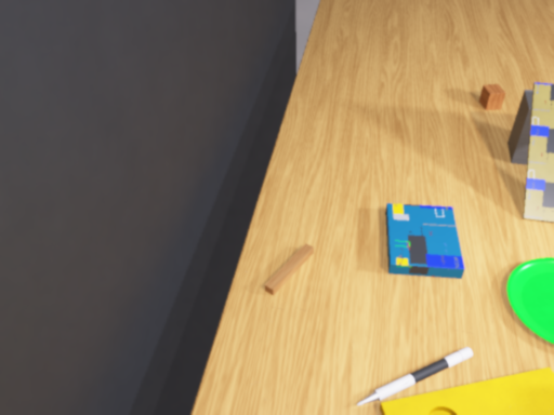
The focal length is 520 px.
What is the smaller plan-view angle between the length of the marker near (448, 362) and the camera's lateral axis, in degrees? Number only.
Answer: 25
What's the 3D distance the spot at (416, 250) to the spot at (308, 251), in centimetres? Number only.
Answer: 13.7
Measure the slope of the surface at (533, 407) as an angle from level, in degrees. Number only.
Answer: 0
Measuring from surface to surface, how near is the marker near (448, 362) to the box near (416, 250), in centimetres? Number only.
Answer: 10.4
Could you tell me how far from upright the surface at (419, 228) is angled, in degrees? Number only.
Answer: 90
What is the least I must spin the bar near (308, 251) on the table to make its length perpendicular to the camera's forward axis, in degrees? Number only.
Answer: 53
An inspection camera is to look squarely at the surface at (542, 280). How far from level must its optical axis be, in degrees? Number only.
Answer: 90
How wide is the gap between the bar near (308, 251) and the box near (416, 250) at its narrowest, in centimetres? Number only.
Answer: 9.7
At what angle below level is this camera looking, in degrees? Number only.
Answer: 42
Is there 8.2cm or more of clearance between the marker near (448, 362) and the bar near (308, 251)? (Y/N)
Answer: Y
